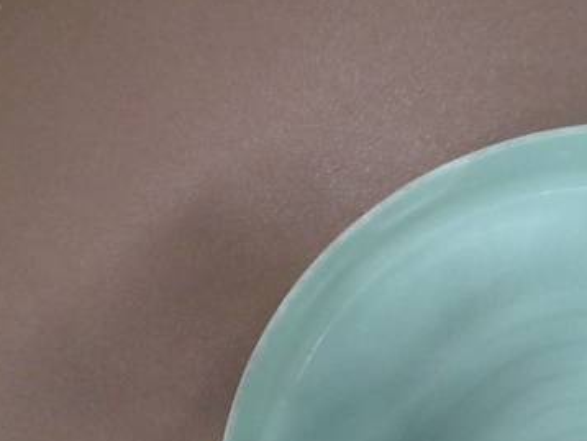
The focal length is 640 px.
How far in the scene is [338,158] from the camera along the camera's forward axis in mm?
157

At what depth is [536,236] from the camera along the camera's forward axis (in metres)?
0.151

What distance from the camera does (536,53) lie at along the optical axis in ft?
0.509

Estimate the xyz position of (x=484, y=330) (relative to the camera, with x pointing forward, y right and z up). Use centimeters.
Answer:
(15.1, 4.6, -2.6)

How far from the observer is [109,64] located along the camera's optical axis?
162 mm

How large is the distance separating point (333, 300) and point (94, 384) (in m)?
0.065

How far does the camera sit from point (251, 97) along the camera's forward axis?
0.159m

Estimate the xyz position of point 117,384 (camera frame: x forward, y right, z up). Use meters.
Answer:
(0.158, -0.045, -0.042)

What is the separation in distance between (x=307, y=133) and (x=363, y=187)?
0.062 ft

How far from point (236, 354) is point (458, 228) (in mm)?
62

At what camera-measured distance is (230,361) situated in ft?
0.514

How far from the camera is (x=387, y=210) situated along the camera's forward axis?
149 mm

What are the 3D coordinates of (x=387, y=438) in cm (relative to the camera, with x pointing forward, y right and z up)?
(15.2, 2.3, -5.3)

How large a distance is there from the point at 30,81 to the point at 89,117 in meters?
0.018

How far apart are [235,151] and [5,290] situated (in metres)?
0.069

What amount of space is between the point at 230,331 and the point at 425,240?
5.3 cm

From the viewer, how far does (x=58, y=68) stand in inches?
6.41

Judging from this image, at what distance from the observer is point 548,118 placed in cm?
15.5
